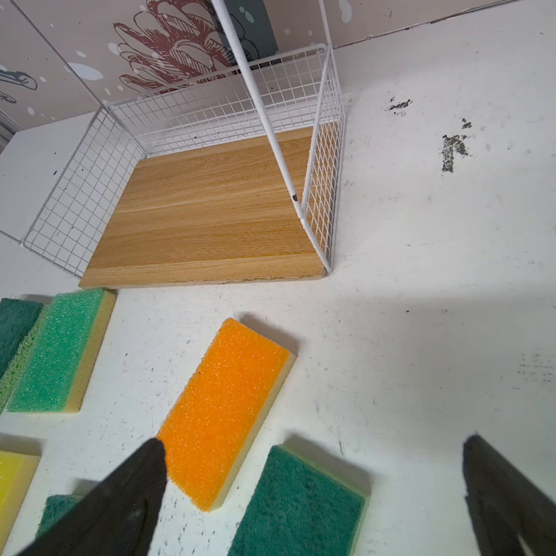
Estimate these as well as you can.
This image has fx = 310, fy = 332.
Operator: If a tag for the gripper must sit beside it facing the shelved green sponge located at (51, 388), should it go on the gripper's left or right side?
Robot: Left.
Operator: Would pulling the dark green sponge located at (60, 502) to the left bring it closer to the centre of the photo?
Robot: No.
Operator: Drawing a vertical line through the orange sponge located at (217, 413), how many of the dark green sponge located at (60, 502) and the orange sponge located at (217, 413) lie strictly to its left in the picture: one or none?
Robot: One.
